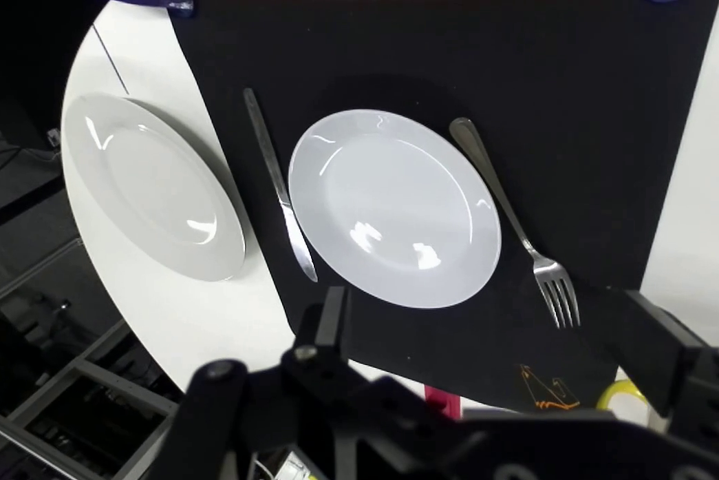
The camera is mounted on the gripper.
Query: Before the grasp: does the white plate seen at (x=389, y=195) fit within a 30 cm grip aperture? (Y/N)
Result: Y
